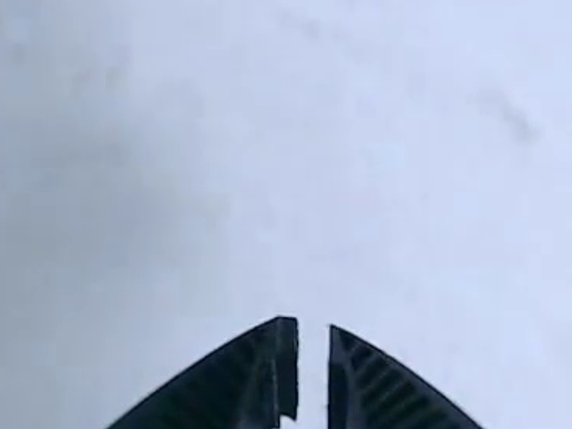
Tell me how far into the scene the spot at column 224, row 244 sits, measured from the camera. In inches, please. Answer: Depth: 9.1in.
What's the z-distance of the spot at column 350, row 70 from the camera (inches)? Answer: Roughly 8.8in.
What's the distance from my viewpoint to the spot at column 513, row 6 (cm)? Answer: Maybe 21.1cm.
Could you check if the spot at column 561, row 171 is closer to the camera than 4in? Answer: no
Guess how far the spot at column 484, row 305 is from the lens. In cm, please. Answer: 21.5cm from the camera.
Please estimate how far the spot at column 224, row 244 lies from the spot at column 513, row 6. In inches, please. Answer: Approximately 4.6in.
